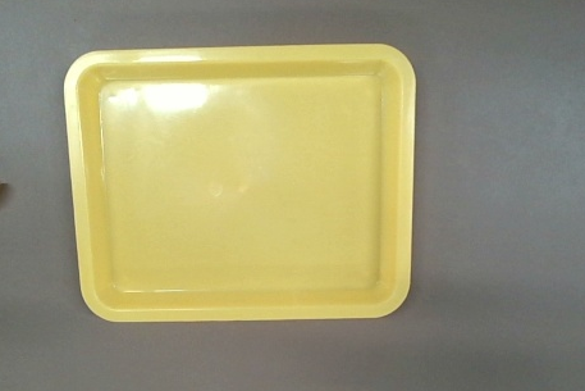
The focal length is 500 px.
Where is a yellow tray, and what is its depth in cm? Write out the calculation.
Pixel: (242, 174)
Edges: (72, 186), (412, 180)
Apparent size = sqrt((412 - 72)**2 + (186 - 180)**2) = 340 px
Actual size ~ 33.3 cm
Distance = focal length * actual size / apparent size = 500 * 33.3 / 340 = 49.0 cm
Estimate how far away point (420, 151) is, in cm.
50.0
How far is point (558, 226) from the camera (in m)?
0.510
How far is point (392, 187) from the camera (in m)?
0.493
